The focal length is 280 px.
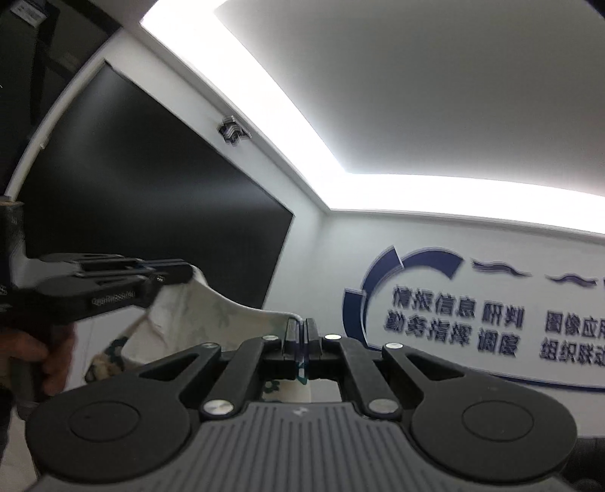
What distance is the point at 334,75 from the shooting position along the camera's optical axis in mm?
1723

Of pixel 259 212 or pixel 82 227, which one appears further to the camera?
pixel 259 212

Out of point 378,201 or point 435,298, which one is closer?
point 435,298

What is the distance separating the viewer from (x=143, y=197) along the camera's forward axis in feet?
5.567

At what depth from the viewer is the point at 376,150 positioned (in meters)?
2.410

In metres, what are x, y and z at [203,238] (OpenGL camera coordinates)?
(-0.782, 0.155, -2.161)

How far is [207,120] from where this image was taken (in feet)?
6.667

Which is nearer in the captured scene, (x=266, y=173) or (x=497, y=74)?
(x=497, y=74)

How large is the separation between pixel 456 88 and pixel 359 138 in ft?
3.449

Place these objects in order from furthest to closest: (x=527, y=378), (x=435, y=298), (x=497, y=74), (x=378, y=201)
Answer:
(x=378, y=201), (x=435, y=298), (x=527, y=378), (x=497, y=74)

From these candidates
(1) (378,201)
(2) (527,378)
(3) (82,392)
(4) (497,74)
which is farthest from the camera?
(1) (378,201)

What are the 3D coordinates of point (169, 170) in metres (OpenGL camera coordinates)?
(-0.961, 0.637, -1.828)

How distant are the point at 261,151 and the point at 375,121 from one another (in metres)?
1.131

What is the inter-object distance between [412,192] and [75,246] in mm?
3009

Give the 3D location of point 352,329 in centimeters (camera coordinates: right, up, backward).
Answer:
(52.3, -72.9, -278.4)

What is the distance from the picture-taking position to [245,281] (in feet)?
8.532

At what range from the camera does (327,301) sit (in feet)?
10.067

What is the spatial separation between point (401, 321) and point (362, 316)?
1.371 feet

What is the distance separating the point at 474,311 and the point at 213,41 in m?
3.133

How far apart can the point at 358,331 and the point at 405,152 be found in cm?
178.1

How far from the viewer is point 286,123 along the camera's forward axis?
2404 millimetres

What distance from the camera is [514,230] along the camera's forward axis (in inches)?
86.38

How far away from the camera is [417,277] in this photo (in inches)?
103.42
